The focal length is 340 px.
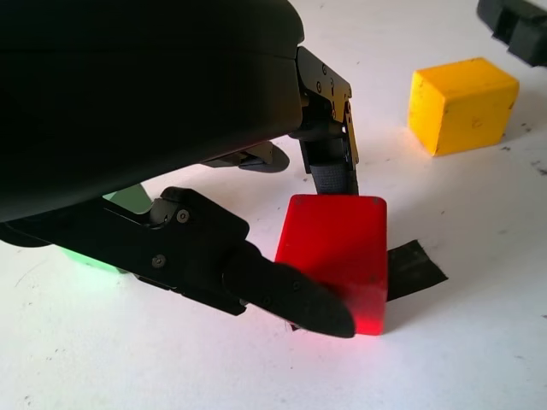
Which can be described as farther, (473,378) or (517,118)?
(517,118)

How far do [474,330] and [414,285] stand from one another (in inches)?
1.25

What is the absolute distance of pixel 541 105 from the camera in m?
0.252

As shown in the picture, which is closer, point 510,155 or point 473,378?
point 473,378

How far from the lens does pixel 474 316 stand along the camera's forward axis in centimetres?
15.7

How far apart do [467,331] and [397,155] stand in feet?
0.413

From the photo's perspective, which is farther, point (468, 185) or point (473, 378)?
point (468, 185)

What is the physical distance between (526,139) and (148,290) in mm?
266

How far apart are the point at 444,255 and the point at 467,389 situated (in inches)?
2.58

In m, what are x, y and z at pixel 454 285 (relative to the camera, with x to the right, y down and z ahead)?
(0.091, 0.042, 0.168)

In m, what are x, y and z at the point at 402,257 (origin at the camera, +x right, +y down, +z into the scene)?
(0.071, 0.031, 0.184)

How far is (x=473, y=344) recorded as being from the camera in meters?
0.149

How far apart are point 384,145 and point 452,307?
0.127 m

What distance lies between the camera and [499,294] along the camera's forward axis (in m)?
0.162

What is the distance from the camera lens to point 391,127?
26.1 cm

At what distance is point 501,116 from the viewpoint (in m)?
0.214

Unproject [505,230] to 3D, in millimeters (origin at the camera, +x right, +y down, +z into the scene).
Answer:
(129, 16, 184)

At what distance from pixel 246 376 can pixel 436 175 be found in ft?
0.551

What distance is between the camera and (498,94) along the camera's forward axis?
0.203m

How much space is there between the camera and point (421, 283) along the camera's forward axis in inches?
6.75

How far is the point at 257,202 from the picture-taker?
231mm
